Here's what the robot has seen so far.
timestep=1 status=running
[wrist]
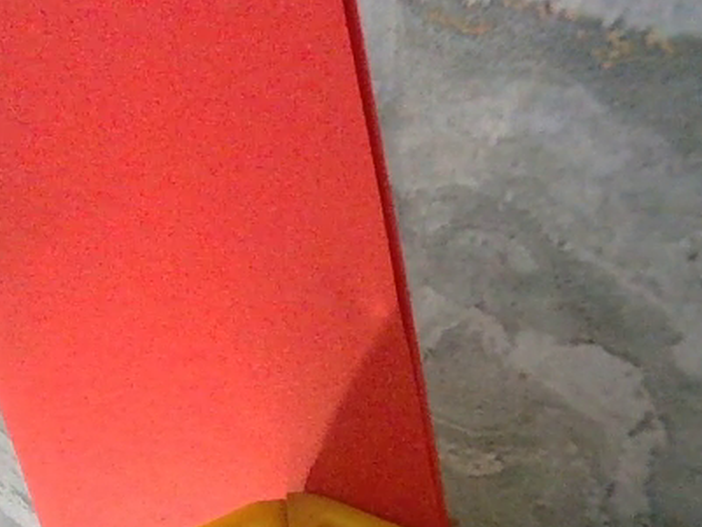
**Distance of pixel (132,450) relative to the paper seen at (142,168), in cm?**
5.1

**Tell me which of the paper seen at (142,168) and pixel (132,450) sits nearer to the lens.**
paper seen at (142,168)

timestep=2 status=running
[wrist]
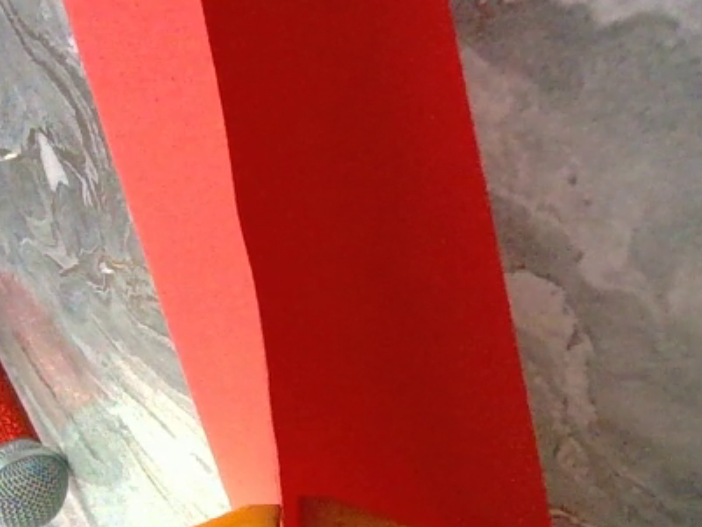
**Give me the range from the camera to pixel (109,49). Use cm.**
13.0

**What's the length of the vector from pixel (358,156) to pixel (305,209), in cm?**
1.0

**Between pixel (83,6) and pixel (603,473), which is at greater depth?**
pixel (83,6)

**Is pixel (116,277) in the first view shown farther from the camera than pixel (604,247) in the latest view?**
yep

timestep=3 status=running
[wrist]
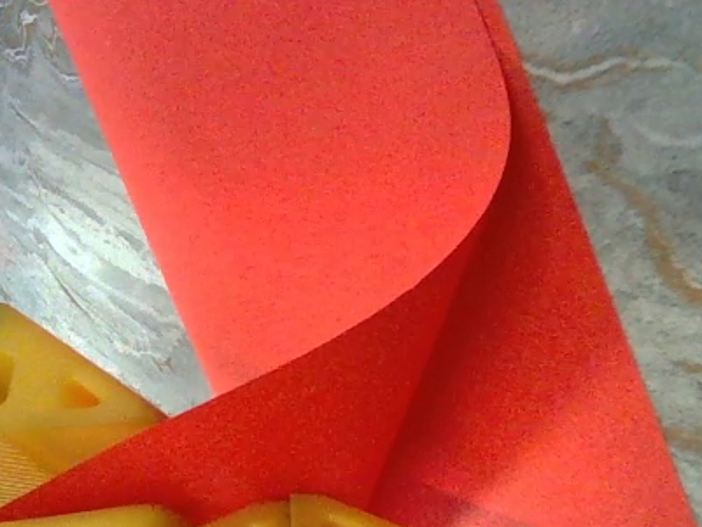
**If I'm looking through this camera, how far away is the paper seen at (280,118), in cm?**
9.8

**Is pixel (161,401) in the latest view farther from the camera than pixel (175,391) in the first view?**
yep

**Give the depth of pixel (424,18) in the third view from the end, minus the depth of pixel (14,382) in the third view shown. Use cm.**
-2.9

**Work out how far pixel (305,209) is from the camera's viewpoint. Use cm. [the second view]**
8.2

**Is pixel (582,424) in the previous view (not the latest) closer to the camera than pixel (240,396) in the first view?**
yep

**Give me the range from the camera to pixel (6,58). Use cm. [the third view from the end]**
10.0

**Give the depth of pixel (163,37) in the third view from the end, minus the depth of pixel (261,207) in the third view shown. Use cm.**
-3.0

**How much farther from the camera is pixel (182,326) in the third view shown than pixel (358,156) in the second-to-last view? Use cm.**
7.5

